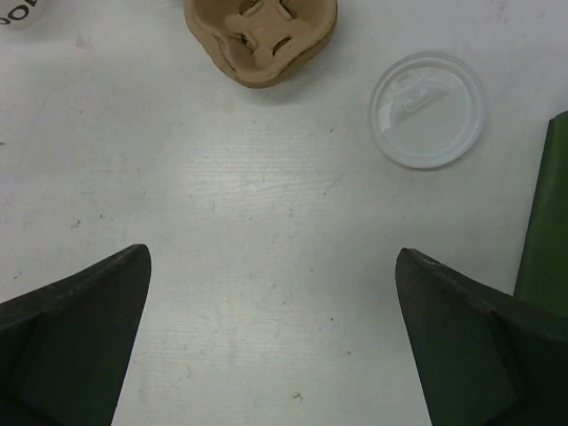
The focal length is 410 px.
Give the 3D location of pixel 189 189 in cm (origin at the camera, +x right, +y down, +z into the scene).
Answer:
(-8.7, -2.2, 38.1)

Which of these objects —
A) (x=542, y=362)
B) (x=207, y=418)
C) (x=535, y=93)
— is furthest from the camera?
(x=207, y=418)

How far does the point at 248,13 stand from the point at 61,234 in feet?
0.89

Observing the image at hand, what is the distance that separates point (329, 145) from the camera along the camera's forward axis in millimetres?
369

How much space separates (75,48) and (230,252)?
24.6 centimetres

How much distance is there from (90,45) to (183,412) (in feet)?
1.18

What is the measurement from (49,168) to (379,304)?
0.34 m

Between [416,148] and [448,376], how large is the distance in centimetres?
27.3

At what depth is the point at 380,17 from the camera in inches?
14.26

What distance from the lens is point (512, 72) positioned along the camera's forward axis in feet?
1.16

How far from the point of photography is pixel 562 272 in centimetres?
28.9

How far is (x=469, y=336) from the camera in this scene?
0.309 ft

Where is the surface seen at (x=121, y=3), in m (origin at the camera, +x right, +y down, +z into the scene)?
(-0.155, -0.199, 0.383)

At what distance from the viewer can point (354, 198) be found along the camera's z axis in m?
0.37

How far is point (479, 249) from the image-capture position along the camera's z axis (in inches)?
14.13

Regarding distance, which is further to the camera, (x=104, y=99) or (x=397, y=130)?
(x=104, y=99)

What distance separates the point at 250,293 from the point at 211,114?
6.59 inches

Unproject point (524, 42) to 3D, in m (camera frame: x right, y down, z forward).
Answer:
(0.207, -0.147, 0.352)

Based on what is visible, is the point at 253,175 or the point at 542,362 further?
the point at 253,175

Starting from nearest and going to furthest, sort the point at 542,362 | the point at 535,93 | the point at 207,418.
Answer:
the point at 542,362
the point at 535,93
the point at 207,418

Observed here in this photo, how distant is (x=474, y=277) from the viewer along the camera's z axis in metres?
0.36

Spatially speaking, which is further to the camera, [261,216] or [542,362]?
[261,216]

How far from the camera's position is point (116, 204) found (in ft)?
1.27
